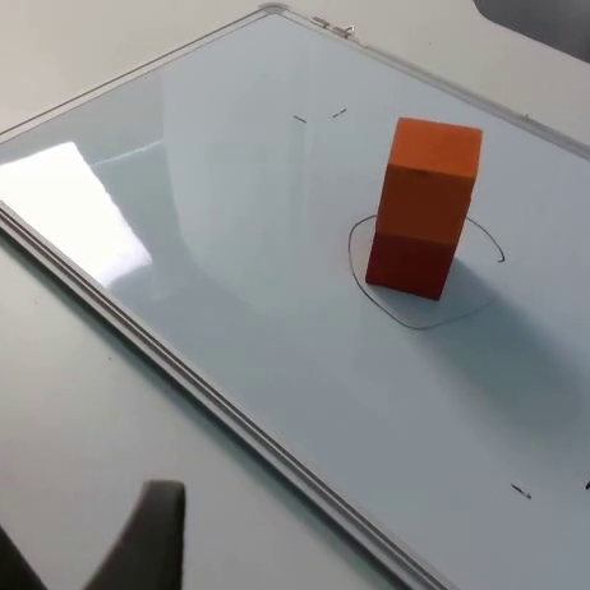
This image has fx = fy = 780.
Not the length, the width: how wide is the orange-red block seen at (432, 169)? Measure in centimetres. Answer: About 4.8 cm.
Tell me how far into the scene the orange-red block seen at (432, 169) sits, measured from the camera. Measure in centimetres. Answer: About 44.0 cm.
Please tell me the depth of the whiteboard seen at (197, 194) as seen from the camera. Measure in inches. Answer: About 23.4 in.
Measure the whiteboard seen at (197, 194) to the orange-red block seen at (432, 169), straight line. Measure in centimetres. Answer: About 20.1 cm.
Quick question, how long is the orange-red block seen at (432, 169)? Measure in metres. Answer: About 0.108 m.
